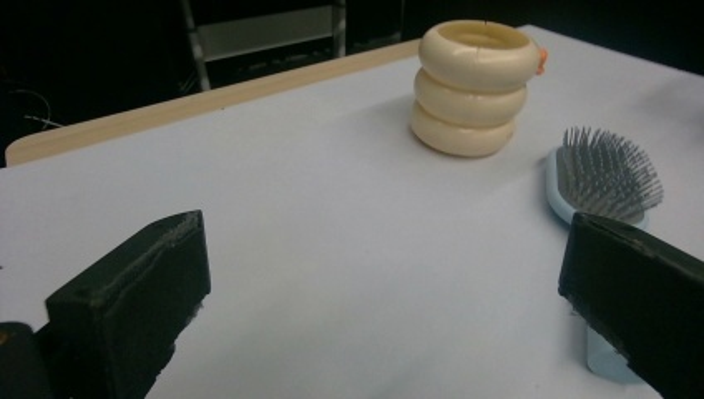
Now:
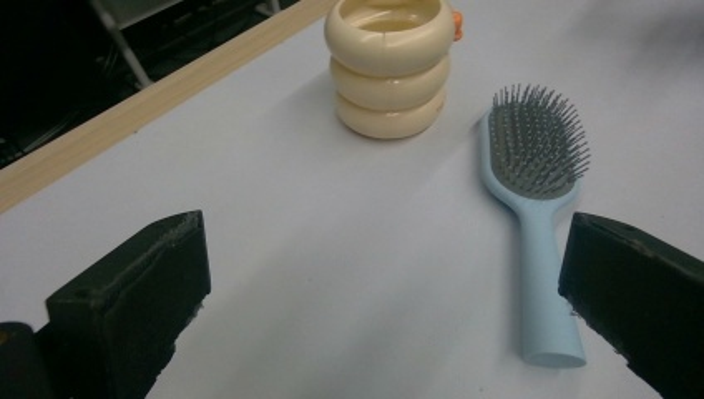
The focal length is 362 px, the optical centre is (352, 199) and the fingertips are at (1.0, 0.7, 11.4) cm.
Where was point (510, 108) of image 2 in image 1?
[581, 144]
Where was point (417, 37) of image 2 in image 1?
[505, 59]
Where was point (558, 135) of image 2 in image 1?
[628, 172]
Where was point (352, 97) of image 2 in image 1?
[431, 107]
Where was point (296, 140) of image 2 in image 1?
[367, 142]
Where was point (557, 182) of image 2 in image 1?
[625, 211]
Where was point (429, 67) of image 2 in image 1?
[509, 90]
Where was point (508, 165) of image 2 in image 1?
[576, 190]
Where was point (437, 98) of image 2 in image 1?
[508, 127]
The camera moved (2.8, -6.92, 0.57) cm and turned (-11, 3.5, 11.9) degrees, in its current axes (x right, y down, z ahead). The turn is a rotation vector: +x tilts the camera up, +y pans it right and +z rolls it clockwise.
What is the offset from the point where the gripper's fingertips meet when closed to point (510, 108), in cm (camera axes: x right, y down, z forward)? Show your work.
Match in image 1: (581, 144)
Lens distortion: small
With the camera's turn undone = (581, 144) rotated by (11, -3.5, -11.9) degrees = (540, 28)
Shift in y = 28 - 108 = -80 px
Pixels from centre = 28 - 199 = -171 px
Depth = (focal length * move down - pixels from centre * move ahead) / shift = (362 * (-6.92) - (-171) * 0.57) / (-80) = (-2505.04 - (-97.47)) / (-80) = -2407.57 / (-80) = 30.1 cm
Right of the camera ≈ 13.3 cm
Down from the camera ≈ -7.6 cm
From the fingertips = (right, down, depth) - fingertips = (13.3, -7.6, 30.1) - (1.0, 0.7, 11.4) = (12.3, -8.3, 18.7) cm
If I closed now, would that point be between the fingertips? no
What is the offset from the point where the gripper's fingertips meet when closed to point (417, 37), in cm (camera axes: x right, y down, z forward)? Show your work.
Match in image 1: (505, 59)
Lens distortion: small
With the camera's turn undone = (505, 59) rotated by (11, -3.5, -11.9) degrees = (453, -54)
Shift in y = -54 - 37 = -91 px
Pixels from centre = -54 - 199 = -253 px
Depth = (focal length * move down - pixels from centre * move ahead) / shift = (362 * (-6.92) - (-253) * 0.57) / (-91) = (-2505.04 - (-144.21)) / (-91) = -2360.83 / (-91) = 25.9 cm
Right of the camera = (x - centre x) * depth / focal length = (417 - 352) * 25.9 / 362 = 4.7 cm
Down from the camera = (y - centre y) * depth / focal length = (37 - 199) * 25.9 / 362 = -11.6 cm
From the fingertips = (right, down, depth) - fingertips = (4.7, -11.6, 25.9) - (1.0, 0.7, 11.4) = (3.7, -12.3, 14.5) cm
If I closed now, would that point be between the fingertips? no
